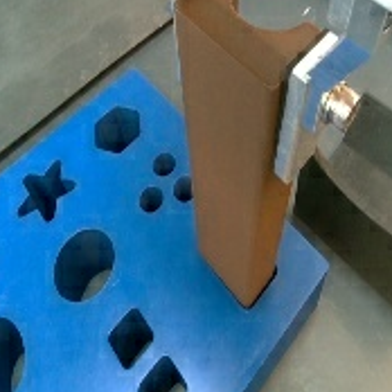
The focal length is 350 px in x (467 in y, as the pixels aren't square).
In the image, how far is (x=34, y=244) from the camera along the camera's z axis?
0.878 ft

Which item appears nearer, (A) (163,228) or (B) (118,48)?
(A) (163,228)

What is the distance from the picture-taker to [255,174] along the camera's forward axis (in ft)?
0.457

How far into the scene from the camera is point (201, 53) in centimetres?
13.0

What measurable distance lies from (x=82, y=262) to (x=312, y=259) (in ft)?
0.577

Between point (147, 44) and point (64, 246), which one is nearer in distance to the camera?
point (64, 246)

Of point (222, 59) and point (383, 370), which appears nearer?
point (222, 59)

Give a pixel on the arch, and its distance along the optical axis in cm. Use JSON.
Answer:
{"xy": [235, 156], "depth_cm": 14.5}

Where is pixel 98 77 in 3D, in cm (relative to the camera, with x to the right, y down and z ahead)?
(-11.4, -10.4, 41.7)

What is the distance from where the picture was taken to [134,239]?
0.850 feet

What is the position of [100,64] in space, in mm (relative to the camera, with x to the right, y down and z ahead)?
(-110, -114, 410)

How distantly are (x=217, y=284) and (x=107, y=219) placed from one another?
93mm

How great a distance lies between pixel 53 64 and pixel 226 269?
0.280 meters

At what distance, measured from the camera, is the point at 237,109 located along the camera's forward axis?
128 millimetres

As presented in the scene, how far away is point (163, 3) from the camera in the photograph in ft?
1.443

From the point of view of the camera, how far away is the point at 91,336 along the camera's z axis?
0.231m

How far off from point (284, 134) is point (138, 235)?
161 mm

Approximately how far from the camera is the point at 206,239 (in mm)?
221
